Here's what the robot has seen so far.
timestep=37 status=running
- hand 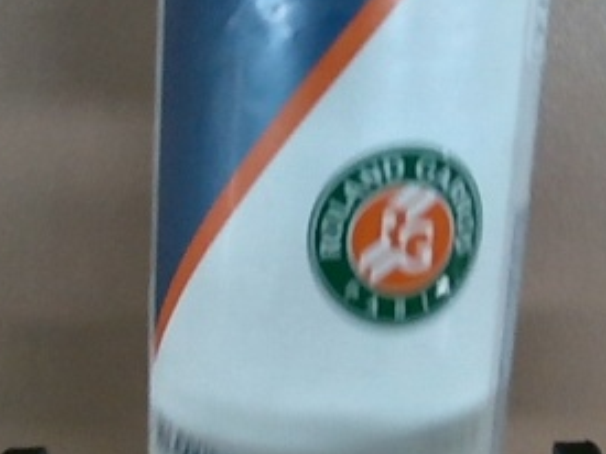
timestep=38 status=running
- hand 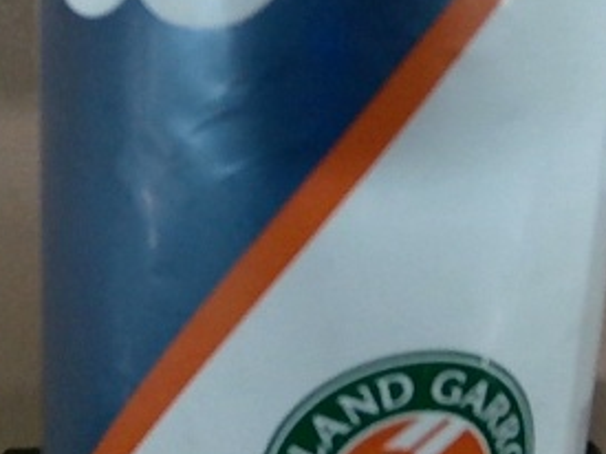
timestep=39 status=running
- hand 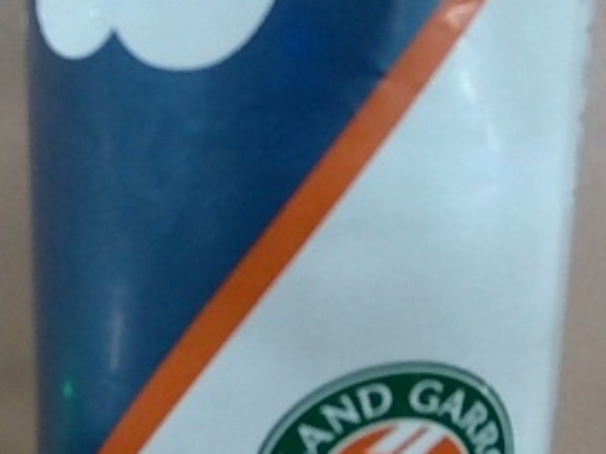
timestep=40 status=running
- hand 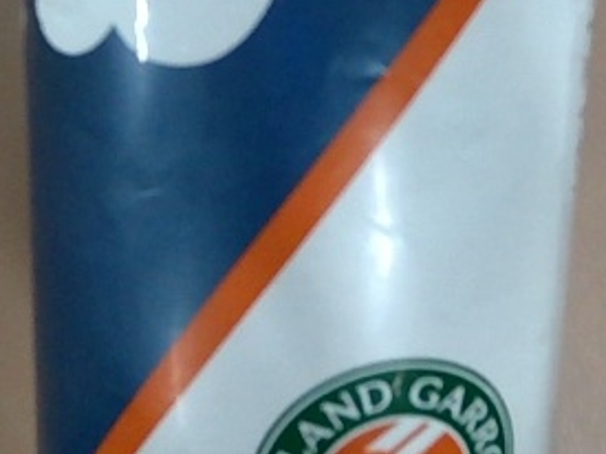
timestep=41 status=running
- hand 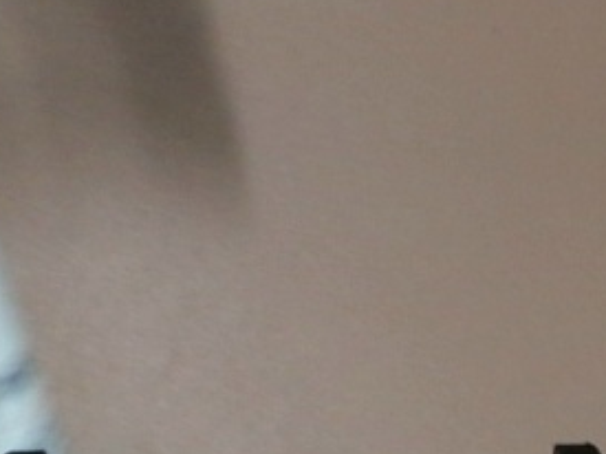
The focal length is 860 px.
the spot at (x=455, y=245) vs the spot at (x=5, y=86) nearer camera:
the spot at (x=5, y=86)
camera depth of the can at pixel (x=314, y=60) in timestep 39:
0.078 metres
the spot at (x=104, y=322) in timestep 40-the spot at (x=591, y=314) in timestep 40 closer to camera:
the spot at (x=104, y=322) in timestep 40
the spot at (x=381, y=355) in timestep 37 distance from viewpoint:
0.141 metres
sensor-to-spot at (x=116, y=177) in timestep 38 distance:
0.084 metres
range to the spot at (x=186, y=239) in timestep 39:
0.084 metres
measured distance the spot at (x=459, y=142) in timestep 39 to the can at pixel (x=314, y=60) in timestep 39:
0.017 metres
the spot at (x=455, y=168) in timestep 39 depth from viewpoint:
0.084 metres
